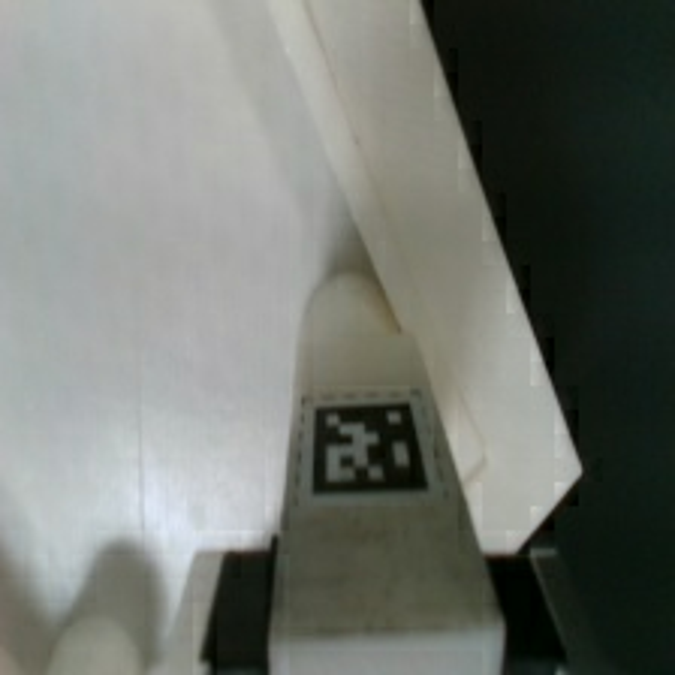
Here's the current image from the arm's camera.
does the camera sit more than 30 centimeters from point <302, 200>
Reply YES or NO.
NO
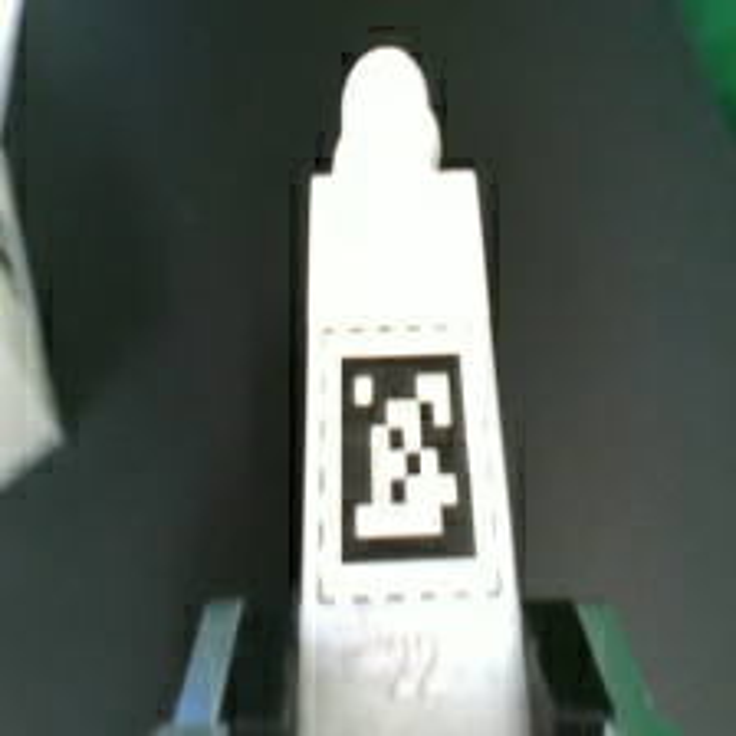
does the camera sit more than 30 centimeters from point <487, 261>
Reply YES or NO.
NO
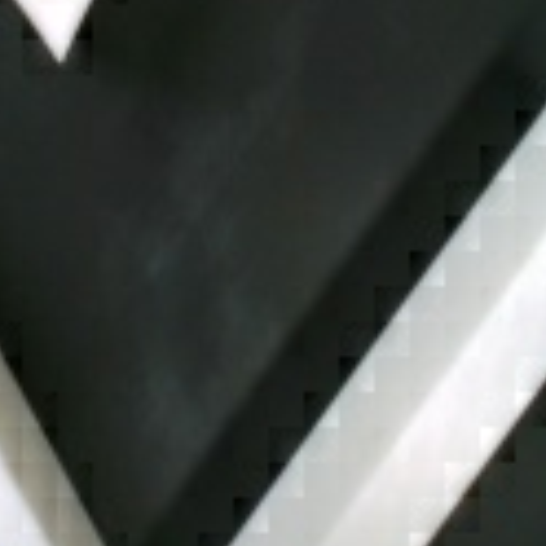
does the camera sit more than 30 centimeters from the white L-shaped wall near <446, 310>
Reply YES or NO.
NO
